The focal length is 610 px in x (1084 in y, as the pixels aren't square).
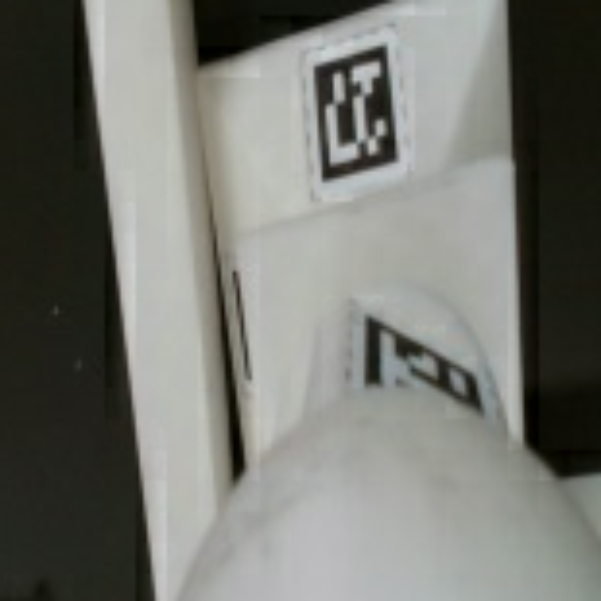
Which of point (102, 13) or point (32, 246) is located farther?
point (32, 246)

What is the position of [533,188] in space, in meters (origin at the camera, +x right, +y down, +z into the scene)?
(0.068, -0.019, 0.181)

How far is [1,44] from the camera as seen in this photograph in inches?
6.98

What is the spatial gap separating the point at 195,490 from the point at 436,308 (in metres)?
0.080

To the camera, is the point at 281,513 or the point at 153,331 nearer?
the point at 281,513

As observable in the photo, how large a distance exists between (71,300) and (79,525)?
4.5 centimetres

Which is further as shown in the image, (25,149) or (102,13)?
(25,149)

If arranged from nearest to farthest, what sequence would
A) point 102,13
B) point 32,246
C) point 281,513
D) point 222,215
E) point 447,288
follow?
point 281,513, point 447,288, point 102,13, point 222,215, point 32,246

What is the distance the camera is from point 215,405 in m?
0.167

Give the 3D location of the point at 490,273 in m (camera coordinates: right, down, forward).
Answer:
(0.037, -0.003, 0.120)

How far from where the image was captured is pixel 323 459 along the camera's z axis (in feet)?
0.203

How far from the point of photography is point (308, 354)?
12.2cm

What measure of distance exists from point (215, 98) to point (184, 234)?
25mm

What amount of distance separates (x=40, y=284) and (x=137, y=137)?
0.062 m

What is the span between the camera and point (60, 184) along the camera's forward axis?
185mm

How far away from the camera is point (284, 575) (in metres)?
0.056

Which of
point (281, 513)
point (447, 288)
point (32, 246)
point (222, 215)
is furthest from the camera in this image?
point (32, 246)

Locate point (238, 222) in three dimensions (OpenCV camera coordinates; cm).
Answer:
(-1.7, -1.2, 16.7)

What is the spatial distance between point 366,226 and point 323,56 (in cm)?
5.3

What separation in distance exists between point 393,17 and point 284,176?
37 mm

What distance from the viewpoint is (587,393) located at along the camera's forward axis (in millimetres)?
193

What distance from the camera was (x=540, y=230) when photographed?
0.184 metres

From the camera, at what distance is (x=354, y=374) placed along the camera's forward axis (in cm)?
9.3
